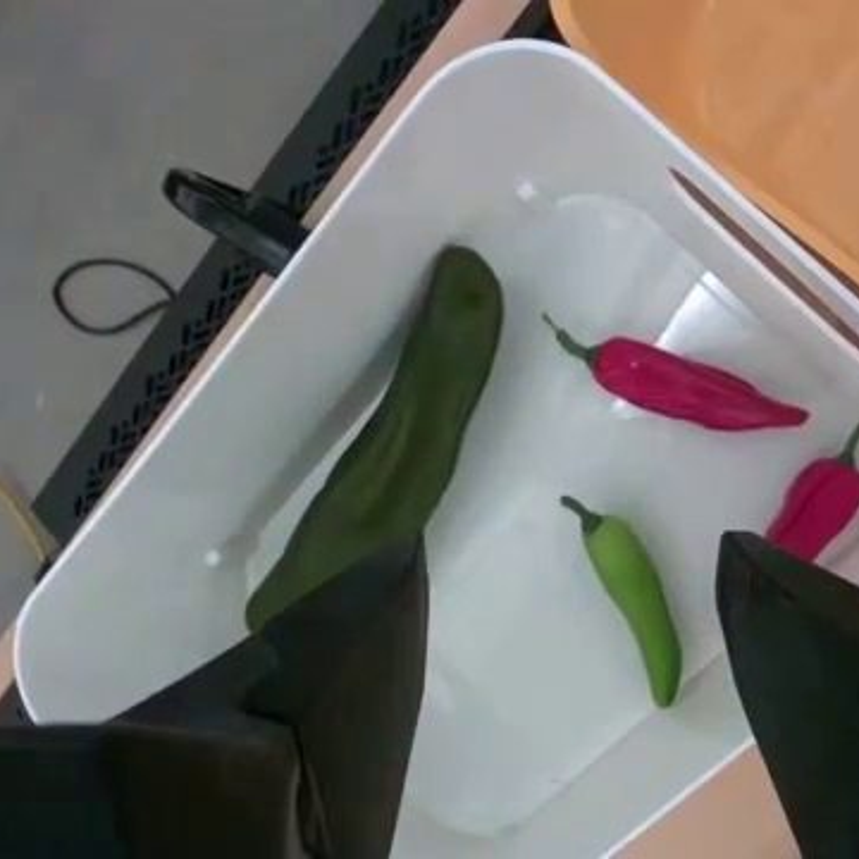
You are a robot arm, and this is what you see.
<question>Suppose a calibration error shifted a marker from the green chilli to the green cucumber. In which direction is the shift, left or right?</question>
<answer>left</answer>
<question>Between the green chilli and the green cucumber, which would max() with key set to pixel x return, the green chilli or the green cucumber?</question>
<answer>the green chilli</answer>
